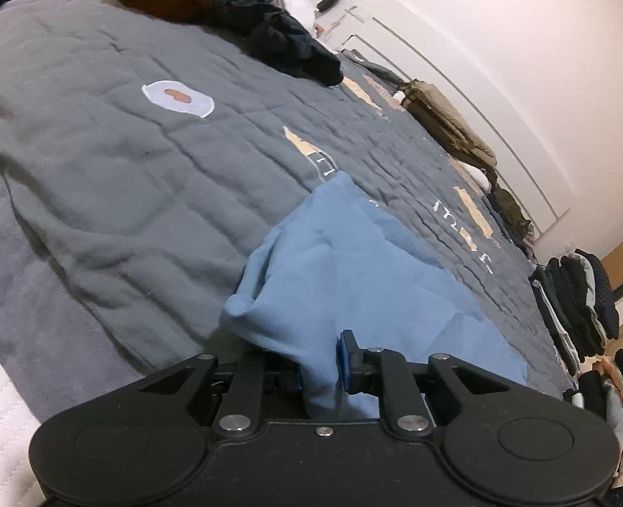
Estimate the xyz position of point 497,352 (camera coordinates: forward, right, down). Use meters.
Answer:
(0.276, 0.204, 0.108)

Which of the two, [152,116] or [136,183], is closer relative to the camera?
[136,183]

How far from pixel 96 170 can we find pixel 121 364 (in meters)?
0.11

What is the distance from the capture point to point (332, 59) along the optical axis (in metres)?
0.50

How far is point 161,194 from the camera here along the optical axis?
0.16 meters

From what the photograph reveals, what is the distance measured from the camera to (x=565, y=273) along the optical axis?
785 mm

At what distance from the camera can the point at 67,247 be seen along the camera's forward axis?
0.11m

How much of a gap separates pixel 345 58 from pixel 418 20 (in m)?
0.63

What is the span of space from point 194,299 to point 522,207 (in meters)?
1.98

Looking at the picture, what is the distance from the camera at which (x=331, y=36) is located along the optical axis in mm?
1573

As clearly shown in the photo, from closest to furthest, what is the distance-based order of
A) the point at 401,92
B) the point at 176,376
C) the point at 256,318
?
the point at 176,376
the point at 256,318
the point at 401,92

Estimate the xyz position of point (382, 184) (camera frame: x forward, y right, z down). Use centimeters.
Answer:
(39.5, 9.5, -9.3)

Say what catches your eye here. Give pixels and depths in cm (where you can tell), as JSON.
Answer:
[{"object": "plain white wall", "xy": [539, 74], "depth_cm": 116.9}, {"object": "dark grey quilted bedspread", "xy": [134, 177], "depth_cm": 15.5}, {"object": "light blue cotton garment", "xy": [357, 278]}]

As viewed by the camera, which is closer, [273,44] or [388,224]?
[388,224]

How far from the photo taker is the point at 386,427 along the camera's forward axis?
60 millimetres

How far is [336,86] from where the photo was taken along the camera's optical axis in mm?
634

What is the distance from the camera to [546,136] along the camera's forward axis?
1.32m

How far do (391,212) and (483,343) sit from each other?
7.50 inches
